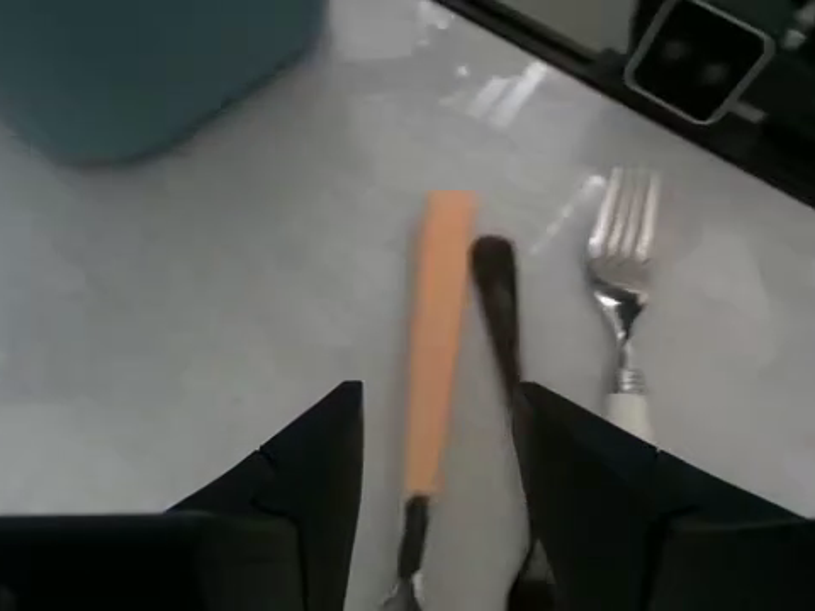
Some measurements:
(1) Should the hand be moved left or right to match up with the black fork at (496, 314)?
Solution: right
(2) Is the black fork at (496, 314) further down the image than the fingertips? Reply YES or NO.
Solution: NO
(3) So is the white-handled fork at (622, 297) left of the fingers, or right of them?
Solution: right
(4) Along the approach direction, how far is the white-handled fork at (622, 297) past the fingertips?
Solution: approximately 138 mm
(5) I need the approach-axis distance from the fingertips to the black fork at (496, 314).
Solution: approximately 128 mm
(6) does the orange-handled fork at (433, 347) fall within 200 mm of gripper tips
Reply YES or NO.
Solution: YES
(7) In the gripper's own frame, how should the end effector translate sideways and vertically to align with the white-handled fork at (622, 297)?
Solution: 94 mm to the right, 23 mm down
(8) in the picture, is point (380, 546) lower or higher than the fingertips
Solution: lower
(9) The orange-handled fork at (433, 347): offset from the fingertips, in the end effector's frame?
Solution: 8 mm to the right, 35 mm down, 111 mm forward
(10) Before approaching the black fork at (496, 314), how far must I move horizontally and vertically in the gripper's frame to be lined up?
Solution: 36 mm to the right, 28 mm down
